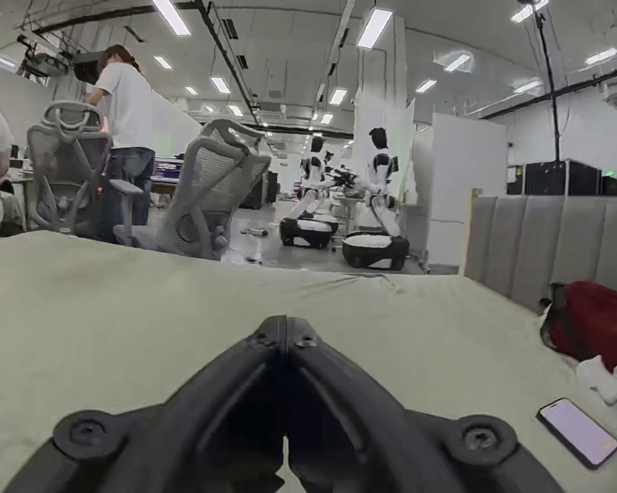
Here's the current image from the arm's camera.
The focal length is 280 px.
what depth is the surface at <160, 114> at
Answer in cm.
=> 576
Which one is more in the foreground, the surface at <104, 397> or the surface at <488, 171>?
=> surface at <104, 397>
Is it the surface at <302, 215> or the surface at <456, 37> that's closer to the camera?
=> surface at <302, 215>
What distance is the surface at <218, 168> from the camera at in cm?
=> 112
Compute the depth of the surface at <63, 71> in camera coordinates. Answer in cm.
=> 422
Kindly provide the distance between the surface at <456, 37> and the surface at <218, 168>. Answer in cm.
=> 726
